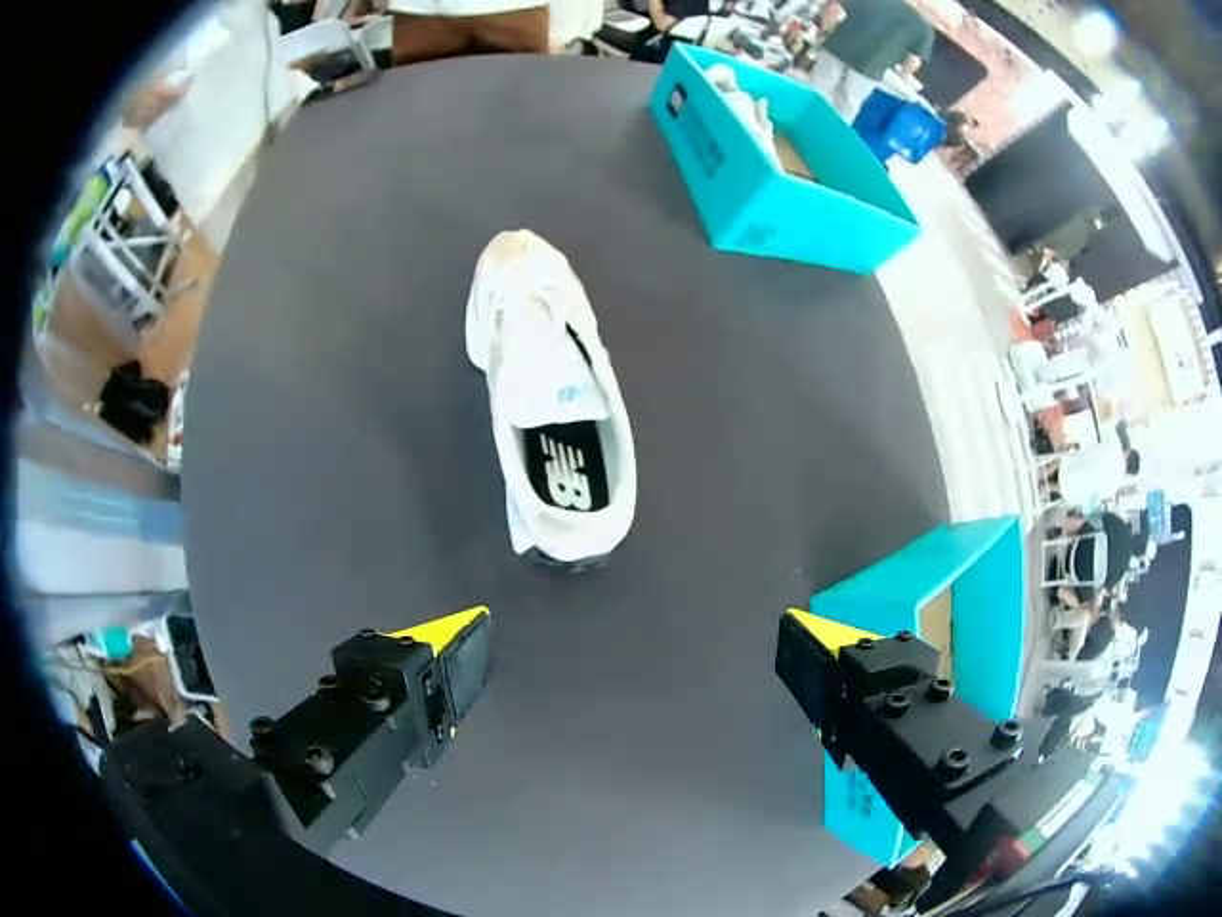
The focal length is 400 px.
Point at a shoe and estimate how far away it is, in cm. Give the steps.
Location: (550, 411)
Opposite edges: (491, 410), (618, 381)
Size in the image = sqrt((618 - 491)^2 + (410 - 381)^2) = 130 px
Physical size: about 8.4 cm
Depth = focal length * physical size / size in the image = 400 * 8.4 / 130 = 25.8 cm
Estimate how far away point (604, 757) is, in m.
0.295
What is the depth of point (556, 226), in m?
0.373
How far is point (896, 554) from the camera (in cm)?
41.6
